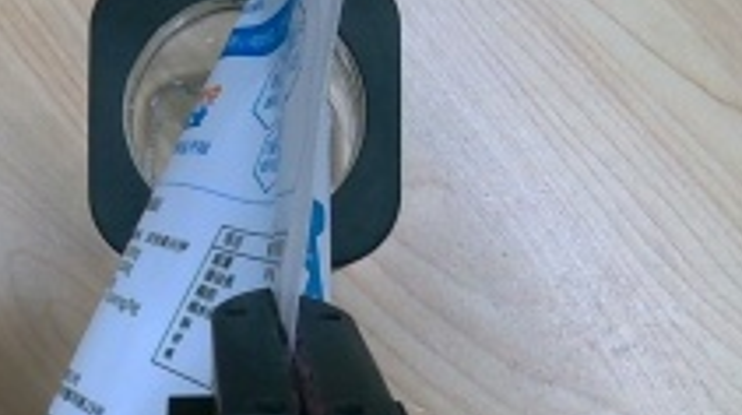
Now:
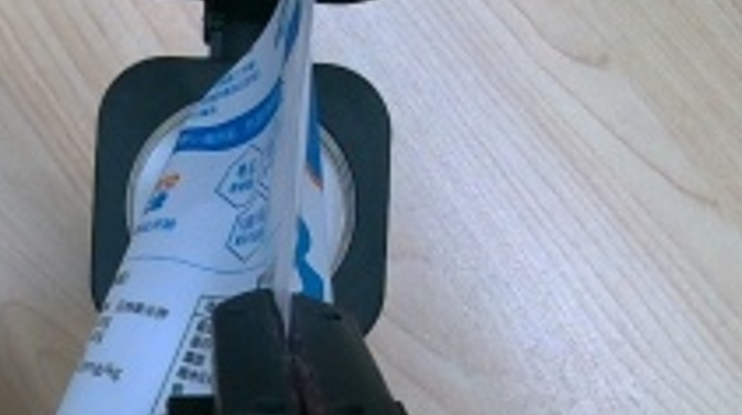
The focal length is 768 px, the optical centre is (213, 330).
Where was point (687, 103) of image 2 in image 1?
[721, 7]
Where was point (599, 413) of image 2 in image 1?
[639, 340]
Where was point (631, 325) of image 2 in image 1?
[669, 246]
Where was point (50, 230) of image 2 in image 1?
[55, 174]
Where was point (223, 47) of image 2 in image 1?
out of view
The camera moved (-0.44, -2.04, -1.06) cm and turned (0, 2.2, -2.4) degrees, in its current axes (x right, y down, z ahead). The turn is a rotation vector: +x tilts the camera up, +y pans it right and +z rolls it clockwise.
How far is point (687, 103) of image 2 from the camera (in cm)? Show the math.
Match in image 1: (721, 7)
Lens distortion: small
Without the rotation = (721, 7) rotated by (0, -2.2, 2.4) degrees = (692, 35)
Disparity in y = 35 − 103 = -68 px
Pixels from centre = 35 − 330 = -295 px
Depth = (focal length × move down − pixels from centre × move ahead) / disparity = (768 × (-2.04) − (-295) × (-1.06)) / (-68) = (-1566.72 − 312.7) / (-68) = -1879.42 / (-68) = 27.6 cm
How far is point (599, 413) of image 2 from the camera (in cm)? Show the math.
Match in image 1: (639, 340)
Lens distortion: small
Without the rotation = (639, 340) rotated by (0, -2.2, 2.4) degrees = (600, 357)
Disparity in y = 357 − 413 = -56 px
Pixels from centre = 357 − 330 = 27 px
Depth = (focal length × move down − pixels from centre × move ahead) / disparity = (768 × (-2.04) − 27 × (-1.06)) / (-56) = (-1566.72 − (-28.62)) / (-56) = -1538.1 / (-56) = 27.5 cm
